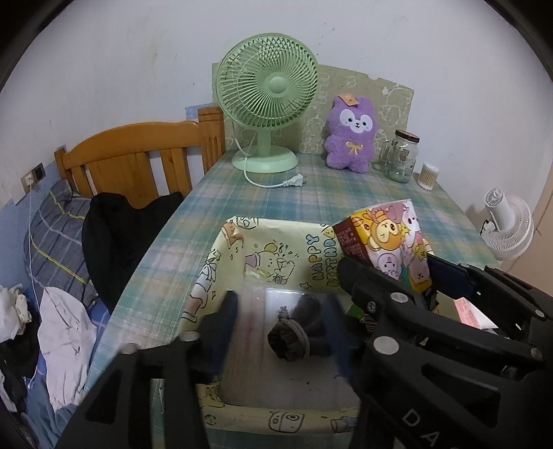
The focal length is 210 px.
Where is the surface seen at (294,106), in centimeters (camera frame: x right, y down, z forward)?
(3.2, -27.4, 36.8)

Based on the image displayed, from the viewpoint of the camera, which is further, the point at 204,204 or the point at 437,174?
the point at 437,174

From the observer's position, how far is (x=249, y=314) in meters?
0.209

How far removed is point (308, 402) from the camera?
0.486 feet

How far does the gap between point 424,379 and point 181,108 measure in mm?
738

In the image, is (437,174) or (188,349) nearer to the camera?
(188,349)

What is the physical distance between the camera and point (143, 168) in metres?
0.642

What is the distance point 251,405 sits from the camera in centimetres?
14.4

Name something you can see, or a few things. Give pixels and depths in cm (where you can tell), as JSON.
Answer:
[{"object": "clear plastic packet", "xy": [254, 318]}, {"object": "dark rolled sock", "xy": [297, 332], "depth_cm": 15.9}, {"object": "yellow cartoon-print box", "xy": [311, 242], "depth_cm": 18.6}]

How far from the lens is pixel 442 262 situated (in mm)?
97

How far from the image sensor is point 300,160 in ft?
1.826

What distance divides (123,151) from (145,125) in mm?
160

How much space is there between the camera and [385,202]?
0.421 meters

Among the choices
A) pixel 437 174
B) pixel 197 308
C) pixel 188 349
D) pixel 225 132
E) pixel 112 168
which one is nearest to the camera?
pixel 188 349

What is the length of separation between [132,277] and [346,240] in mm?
279

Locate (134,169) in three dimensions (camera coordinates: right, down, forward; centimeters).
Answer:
(-55.1, -27.6, 64.1)

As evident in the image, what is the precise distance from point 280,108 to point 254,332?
38.8 centimetres

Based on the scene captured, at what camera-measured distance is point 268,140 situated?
1.617 ft
